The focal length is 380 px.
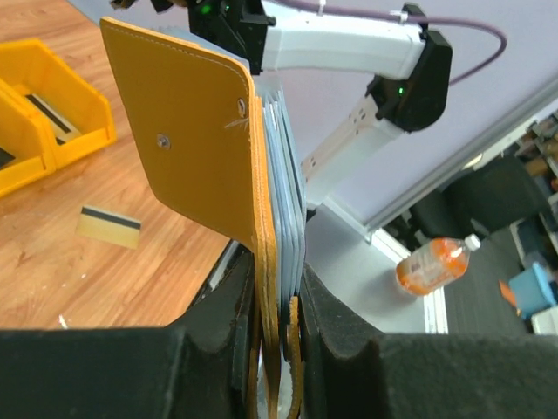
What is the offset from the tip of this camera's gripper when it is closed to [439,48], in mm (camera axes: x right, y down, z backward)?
(173, -193, -254)

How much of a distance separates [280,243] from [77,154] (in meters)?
0.534

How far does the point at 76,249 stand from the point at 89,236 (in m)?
0.028

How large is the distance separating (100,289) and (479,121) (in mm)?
768

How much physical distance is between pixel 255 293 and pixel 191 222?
563 millimetres

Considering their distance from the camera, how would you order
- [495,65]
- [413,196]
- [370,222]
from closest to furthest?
[495,65] < [413,196] < [370,222]

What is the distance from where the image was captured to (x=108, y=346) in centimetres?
3.3

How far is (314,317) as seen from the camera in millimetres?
84

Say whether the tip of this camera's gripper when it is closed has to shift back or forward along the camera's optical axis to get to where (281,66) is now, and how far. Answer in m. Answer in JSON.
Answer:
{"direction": "forward", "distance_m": 0.245}

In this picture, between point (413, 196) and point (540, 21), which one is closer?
point (540, 21)

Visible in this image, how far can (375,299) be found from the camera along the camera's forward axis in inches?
33.01

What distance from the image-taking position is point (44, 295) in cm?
44.5

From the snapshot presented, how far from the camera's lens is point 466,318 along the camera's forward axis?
9.358 feet

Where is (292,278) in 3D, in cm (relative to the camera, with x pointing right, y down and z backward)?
(0.4, 2.1, -11.3)

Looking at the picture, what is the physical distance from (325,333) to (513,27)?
81.0 centimetres

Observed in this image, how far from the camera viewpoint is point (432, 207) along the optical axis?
8.329 ft

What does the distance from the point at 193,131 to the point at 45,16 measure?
31.09 inches

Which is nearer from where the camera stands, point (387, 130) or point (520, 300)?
point (387, 130)

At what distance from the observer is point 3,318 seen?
0.407 m

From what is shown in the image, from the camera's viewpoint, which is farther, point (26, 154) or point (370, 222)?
point (370, 222)

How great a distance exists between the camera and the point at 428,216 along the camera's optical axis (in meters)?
2.427

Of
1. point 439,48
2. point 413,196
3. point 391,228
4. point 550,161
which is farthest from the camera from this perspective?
point 550,161

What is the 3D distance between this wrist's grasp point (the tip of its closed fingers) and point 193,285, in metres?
0.459

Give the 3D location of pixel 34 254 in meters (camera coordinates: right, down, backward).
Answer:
(-0.304, 0.056, -0.465)

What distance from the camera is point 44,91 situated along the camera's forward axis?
60.0cm

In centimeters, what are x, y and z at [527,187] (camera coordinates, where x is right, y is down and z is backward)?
(159.0, -14.1, -237.6)

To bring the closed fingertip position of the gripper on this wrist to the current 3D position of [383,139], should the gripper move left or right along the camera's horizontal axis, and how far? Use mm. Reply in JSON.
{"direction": "right", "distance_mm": 143}
